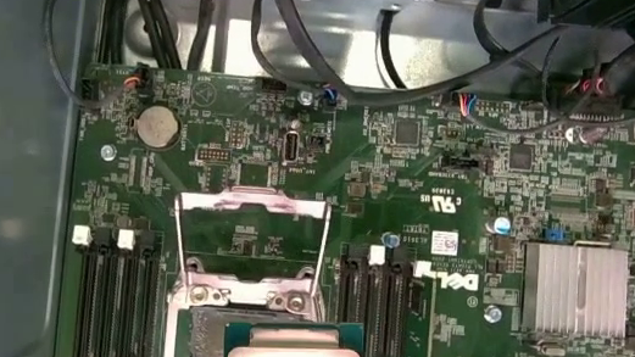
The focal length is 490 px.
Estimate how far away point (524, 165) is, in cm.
24.1
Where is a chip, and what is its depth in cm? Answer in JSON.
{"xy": [519, 159], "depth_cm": 24.1}
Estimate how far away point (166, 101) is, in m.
0.240
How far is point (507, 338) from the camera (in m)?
0.237
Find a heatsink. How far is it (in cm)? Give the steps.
Location: (574, 283)
Endpoints: (573, 334), (578, 245)
Size in pixels = √((578 - 573)² + (334 - 245)²) = 89 px
Actual size ≈ 4.2 cm
Distance from the camera = focal length · actual size / size in pixels = 490 · 4.2 / 89 = 23.1 cm
